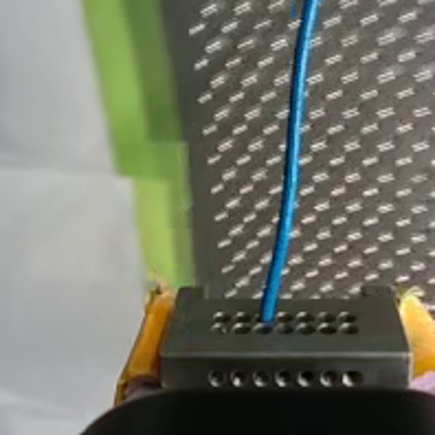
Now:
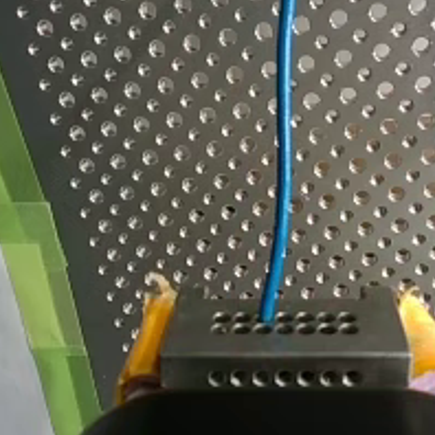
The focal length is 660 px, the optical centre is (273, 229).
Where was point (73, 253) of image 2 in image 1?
[198, 196]
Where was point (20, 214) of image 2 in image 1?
[153, 152]
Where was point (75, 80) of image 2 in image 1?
[224, 27]
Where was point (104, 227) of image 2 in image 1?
[228, 176]
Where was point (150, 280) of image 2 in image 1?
[267, 231]
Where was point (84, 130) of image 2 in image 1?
[224, 79]
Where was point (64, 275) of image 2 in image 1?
[188, 215]
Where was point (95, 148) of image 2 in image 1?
[232, 98]
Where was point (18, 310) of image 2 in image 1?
[138, 243]
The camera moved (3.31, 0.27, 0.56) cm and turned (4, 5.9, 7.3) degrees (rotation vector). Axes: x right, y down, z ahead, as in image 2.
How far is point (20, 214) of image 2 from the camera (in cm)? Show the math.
Same point in image 1: (153, 152)
Lens distortion: small
Corrected for the turn = (153, 152) rotated by (-4, -5.9, -7.3) degrees = (76, 218)
Shift in x = 76 - 20 = 56 px
Pixels from centre = 76 - 273 = -197 px
Depth = (focal length × move right - pixels from centre × move ahead) / shift = (660 × 3.31 - (-197) × 0.56) / 56 = (2184.6 - (-110.32)) / 56 = 2294.92 / 56 = 41.0 cm
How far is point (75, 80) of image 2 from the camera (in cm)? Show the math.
Same point in image 1: (224, 27)
Lens distortion: small
Corrected for the turn = (224, 27) rotated by (-4, -5.9, -7.3) degrees = (134, 86)
Shift in x = 134 - 75 = 59 px
Pixels from centre = 134 - 273 = -139 px
Depth = (focal length × move right - pixels from centre × move ahead) / shift = (660 × 3.31 - (-139) × 0.56) / 59 = (2184.6 - (-77.84)) / 59 = 2262.44 / 59 = 38.3 cm
